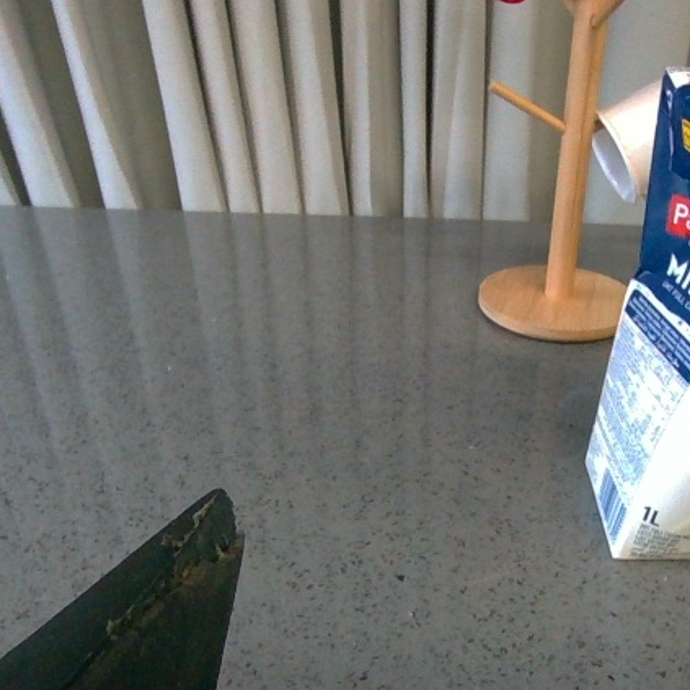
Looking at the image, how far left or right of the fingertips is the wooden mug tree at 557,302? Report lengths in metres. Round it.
0.08 metres right.
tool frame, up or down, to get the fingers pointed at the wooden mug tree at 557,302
Down.
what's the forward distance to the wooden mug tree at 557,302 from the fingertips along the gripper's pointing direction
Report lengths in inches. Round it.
15 inches.
